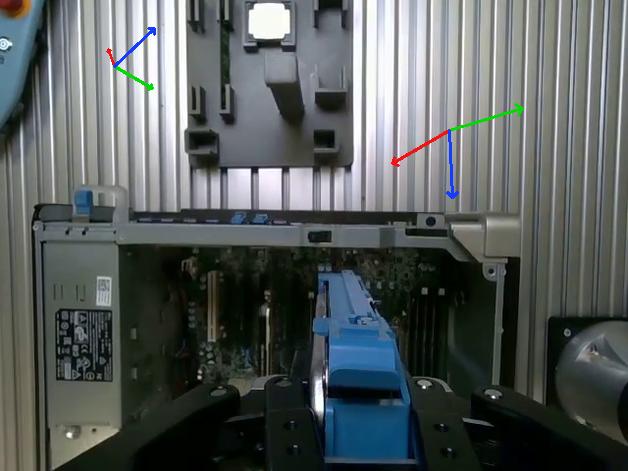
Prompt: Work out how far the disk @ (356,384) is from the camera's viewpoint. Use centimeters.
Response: about 10.8 centimeters

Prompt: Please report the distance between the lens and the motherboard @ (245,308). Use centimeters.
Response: about 48.3 centimeters

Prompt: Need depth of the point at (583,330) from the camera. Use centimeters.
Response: about 49.0 centimeters

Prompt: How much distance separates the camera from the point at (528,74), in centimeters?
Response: about 48.0 centimeters

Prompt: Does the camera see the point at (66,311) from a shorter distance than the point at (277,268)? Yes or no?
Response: yes

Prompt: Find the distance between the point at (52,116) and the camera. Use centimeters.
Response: about 48.9 centimeters

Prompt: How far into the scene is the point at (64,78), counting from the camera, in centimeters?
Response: about 48.8 centimeters

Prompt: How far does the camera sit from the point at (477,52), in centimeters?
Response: about 48.1 centimeters

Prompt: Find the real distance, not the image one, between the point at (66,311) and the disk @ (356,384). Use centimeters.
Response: about 32.3 centimeters

